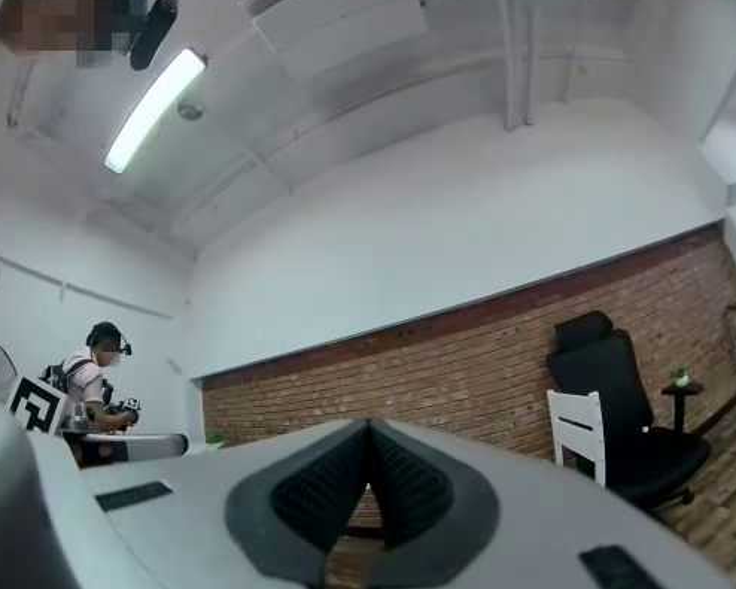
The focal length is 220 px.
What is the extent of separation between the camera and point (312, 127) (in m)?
1.702

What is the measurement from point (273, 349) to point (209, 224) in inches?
74.60

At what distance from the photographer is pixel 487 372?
1.167 meters

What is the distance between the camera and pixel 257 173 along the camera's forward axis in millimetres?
1983

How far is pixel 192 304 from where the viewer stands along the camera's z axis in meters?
2.379

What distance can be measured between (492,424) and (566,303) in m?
0.858

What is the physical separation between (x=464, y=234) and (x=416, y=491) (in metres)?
1.497

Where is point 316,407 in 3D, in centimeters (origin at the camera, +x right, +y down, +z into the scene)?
(-38.1, 82.4, 150.4)

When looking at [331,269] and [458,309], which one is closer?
[458,309]

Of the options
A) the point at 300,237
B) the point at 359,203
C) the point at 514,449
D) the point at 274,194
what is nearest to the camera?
the point at 514,449

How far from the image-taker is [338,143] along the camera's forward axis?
6.131 feet

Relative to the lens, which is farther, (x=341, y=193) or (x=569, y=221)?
(x=341, y=193)

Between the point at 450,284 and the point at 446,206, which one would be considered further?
the point at 446,206

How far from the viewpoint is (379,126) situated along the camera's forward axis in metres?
1.752

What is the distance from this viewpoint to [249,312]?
1.889 meters

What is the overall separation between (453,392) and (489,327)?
0.452 metres

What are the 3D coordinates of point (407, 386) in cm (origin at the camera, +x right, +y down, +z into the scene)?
(24.6, 57.7, 131.9)

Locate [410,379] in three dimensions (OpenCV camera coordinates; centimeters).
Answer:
(26.6, 53.1, 132.9)

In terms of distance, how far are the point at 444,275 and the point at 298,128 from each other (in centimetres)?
175.4

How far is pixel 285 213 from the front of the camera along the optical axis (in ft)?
6.977

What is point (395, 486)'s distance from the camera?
7.6 centimetres

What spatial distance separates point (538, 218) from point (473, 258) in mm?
530

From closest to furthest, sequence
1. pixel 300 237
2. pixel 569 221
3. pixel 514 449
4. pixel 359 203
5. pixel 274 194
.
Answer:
1. pixel 514 449
2. pixel 569 221
3. pixel 359 203
4. pixel 300 237
5. pixel 274 194
